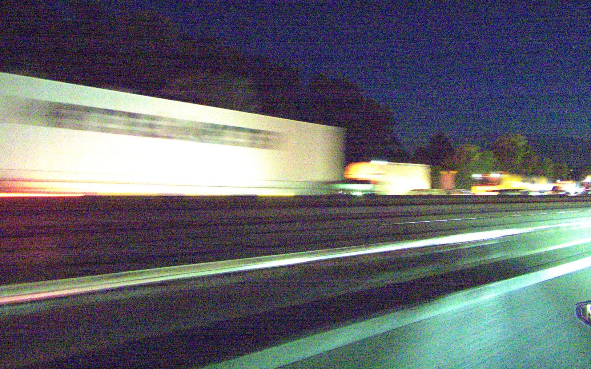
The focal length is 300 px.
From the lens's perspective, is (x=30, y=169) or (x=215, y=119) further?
(x=215, y=119)

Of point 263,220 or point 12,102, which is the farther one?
point 12,102

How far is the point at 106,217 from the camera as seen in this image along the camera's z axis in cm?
312

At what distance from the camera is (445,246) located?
6850mm

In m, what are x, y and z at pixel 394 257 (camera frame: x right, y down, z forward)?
(1.82, 1.28, 5.68)

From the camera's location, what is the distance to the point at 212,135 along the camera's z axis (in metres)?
10.9

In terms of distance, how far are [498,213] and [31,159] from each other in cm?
1226

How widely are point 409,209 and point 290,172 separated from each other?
7.45m

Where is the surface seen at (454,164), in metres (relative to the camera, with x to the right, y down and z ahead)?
(27.80, -3.82, 53.87)

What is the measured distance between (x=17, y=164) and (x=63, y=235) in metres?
7.50

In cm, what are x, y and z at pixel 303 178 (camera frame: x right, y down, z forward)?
(23, -35, 1293)

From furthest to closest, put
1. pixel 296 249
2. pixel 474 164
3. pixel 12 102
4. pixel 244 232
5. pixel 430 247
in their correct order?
pixel 474 164
pixel 12 102
pixel 430 247
pixel 296 249
pixel 244 232

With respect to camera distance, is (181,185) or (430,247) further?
(181,185)

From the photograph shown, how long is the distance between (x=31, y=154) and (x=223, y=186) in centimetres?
543

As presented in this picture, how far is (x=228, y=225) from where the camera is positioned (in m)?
3.78

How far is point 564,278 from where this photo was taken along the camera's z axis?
5.18 m

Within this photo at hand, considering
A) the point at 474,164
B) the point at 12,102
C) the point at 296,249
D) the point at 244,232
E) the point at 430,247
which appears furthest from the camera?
the point at 474,164

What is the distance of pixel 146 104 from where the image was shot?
978cm

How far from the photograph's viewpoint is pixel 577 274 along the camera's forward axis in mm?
5485

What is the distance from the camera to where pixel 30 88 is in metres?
8.31

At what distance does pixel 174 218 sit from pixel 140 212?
1.17 feet

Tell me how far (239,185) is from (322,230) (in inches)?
291

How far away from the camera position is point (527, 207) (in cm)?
832
